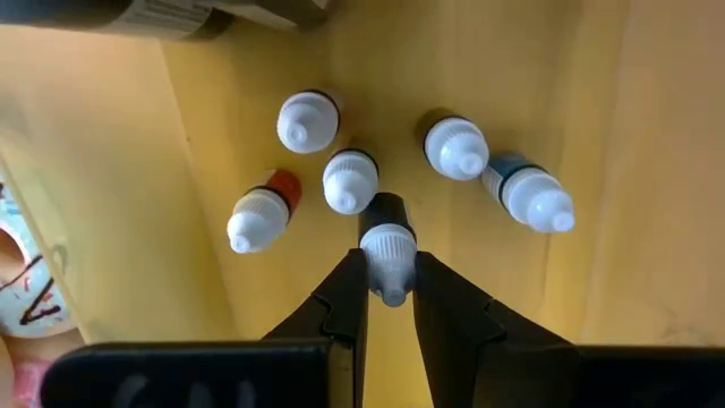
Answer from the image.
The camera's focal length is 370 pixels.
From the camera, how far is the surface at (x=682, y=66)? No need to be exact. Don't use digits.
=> thirteen centimetres
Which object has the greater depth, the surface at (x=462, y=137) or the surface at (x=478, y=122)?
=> the surface at (x=478, y=122)
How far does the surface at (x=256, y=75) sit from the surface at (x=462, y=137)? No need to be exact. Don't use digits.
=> eight centimetres
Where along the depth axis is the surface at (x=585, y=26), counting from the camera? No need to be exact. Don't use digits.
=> thirteen centimetres
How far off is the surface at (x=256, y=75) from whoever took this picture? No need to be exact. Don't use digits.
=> fourteen centimetres
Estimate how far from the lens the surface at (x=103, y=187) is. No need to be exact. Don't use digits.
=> fourteen centimetres
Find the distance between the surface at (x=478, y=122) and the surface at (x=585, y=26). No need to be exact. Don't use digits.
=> five centimetres
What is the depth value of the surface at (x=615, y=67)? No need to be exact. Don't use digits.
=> thirteen centimetres
